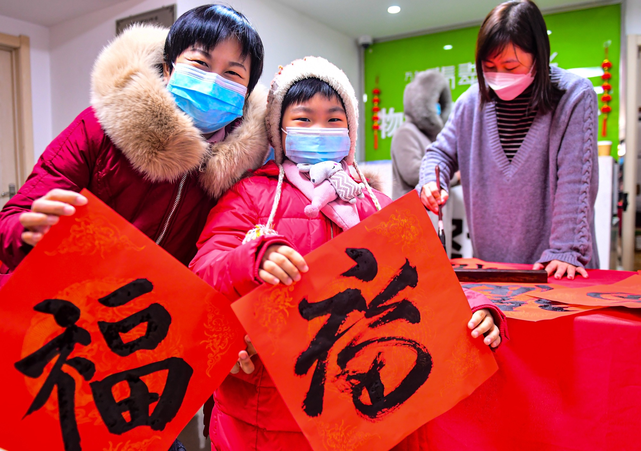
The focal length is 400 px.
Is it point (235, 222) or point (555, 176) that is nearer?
point (235, 222)

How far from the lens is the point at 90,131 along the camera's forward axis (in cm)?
82

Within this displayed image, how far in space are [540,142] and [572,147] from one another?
11cm

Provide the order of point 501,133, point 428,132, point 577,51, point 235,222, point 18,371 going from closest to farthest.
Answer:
point 18,371, point 235,222, point 501,133, point 428,132, point 577,51

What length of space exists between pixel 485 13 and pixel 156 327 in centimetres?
482

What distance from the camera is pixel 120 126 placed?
0.79m

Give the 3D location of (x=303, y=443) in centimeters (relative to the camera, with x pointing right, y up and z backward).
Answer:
(-3, -40, -74)

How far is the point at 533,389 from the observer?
0.78 metres

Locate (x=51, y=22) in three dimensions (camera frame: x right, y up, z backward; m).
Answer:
(-2.45, 1.84, -3.64)

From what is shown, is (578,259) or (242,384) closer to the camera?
(242,384)

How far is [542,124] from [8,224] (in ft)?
4.88

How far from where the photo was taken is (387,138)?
5.14 metres

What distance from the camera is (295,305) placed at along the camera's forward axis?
0.60 meters

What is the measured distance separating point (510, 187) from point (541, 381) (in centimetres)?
85

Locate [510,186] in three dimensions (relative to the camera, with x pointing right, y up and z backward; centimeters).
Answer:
(69, 14, -146)

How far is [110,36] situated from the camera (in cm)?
326

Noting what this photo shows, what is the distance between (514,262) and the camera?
1.50 m

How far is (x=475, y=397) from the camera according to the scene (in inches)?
31.9

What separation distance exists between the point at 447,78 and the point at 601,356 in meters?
4.53

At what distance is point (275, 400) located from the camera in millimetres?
723

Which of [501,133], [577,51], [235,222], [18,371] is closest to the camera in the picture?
[18,371]

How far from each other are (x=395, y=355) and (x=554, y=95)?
114cm

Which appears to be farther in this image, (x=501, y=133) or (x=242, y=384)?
(x=501, y=133)
